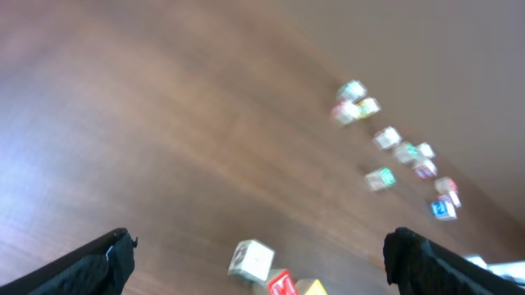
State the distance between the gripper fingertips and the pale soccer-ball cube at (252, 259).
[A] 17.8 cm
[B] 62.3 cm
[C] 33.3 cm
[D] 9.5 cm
[A] 17.8 cm
